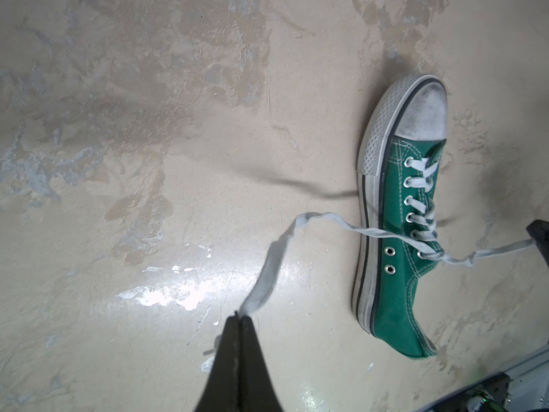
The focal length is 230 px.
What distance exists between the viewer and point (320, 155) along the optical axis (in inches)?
9.16

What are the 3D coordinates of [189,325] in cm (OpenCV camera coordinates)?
(-7.9, 10.3, 20.4)

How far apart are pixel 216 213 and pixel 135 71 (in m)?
0.116

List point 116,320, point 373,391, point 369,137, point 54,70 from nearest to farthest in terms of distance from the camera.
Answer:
1. point 54,70
2. point 116,320
3. point 369,137
4. point 373,391

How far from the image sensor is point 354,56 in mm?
228

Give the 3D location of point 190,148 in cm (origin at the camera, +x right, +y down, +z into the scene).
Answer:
(-6.8, -4.3, 17.5)

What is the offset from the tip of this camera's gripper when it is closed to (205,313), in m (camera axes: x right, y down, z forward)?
(-0.050, 0.045, 0.115)

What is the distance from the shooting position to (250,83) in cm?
18.7

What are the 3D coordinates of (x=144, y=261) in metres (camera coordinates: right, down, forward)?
(-0.107, 0.042, 0.175)

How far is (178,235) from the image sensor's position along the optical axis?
184 mm

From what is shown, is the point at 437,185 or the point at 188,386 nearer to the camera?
the point at 188,386

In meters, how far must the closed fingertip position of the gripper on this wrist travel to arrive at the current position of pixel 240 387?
0.029

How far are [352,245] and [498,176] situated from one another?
0.859 feet

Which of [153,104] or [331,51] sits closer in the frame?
[153,104]

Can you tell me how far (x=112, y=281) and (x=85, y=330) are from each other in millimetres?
42

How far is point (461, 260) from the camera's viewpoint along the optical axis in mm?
375

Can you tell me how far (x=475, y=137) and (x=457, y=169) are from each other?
45 mm

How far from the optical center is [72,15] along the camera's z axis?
125 millimetres

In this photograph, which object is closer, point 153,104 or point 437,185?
point 153,104

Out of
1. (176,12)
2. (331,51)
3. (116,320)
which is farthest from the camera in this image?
(331,51)

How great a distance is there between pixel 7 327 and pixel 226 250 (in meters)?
0.167

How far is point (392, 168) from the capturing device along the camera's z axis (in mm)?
230

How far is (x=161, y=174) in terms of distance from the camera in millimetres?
169

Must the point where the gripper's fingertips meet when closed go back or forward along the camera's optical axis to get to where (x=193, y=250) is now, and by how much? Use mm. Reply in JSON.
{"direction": "forward", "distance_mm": 98}

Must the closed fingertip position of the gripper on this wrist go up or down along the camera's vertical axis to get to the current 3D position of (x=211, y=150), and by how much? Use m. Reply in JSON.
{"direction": "up", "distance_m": 0.090}

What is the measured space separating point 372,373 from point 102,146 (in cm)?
40.3

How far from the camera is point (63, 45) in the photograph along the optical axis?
126 mm
